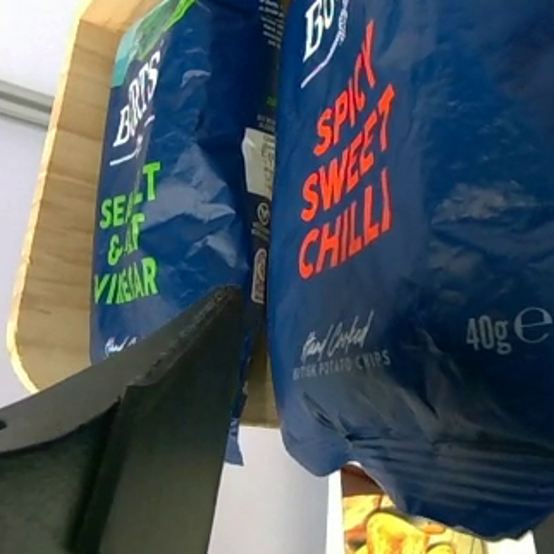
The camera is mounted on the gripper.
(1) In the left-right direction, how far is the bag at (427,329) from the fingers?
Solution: Just about 1.0 centimeters to the right.
